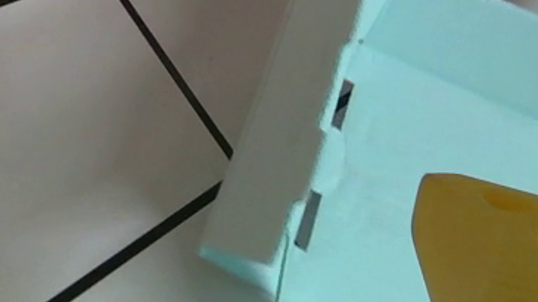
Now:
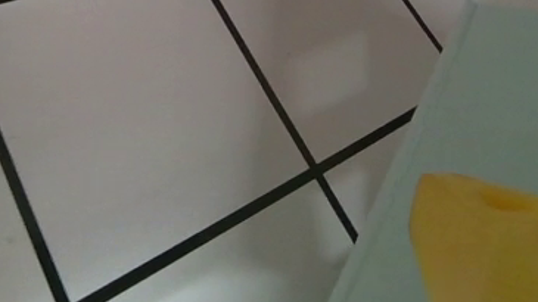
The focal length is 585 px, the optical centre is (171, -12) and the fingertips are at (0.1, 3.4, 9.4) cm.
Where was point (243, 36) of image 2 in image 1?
[161, 43]
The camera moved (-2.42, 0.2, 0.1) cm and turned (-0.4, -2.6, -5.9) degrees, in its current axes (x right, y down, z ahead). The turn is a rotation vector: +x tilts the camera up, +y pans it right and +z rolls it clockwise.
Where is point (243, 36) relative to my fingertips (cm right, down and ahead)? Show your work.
Same point in image 1: (161, 43)
Lens distortion: small
Corrected for the turn = (161, 43) rotated by (0.4, 2.6, 5.9) degrees = (182, 39)
Shift in x = 182 - 243 = -61 px
Pixels from centre = 182 - 171 = 11 px
Depth = (focal length * move right - pixels from centre * move ahead) / shift = (585 * (-2.42) - 11 * 0.1) / (-61) = (-1415.7 - 1.1) / (-61) = -1416.8 / (-61) = 23.2 cm
Right of the camera = (x - centre x) * depth / focal length = (243 - 171) * 23.2 / 585 = 2.9 cm
Down from the camera = (y - centre y) * depth / focal length = (36 - (-12)) * 23.2 / 585 = 1.9 cm
From the fingertips = (right, down, depth) - fingertips = (2.9, 1.9, 23.2) - (0.1, 3.4, 9.4) = (2.8, -1.5, 13.8) cm
If I closed now, would that point be between the fingertips? no
